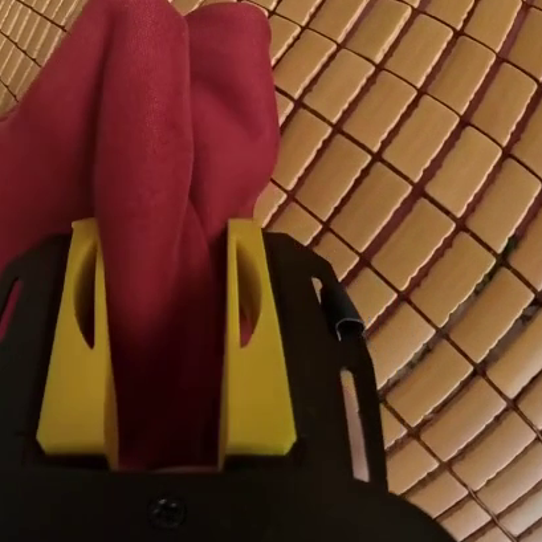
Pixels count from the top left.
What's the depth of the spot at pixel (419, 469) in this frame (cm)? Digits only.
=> 16.2
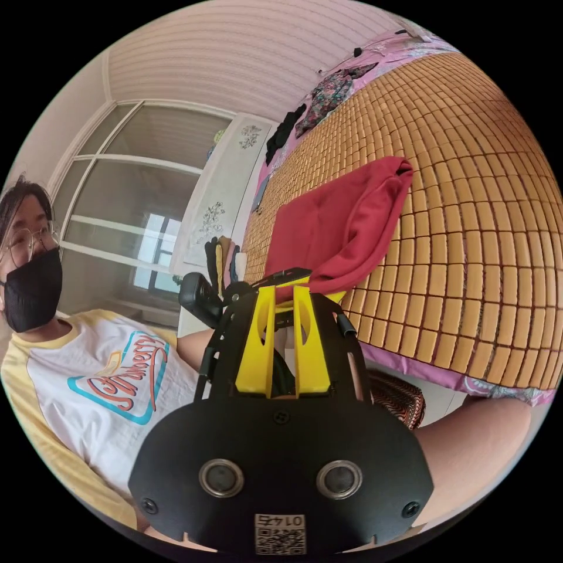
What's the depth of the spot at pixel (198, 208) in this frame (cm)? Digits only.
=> 114.3
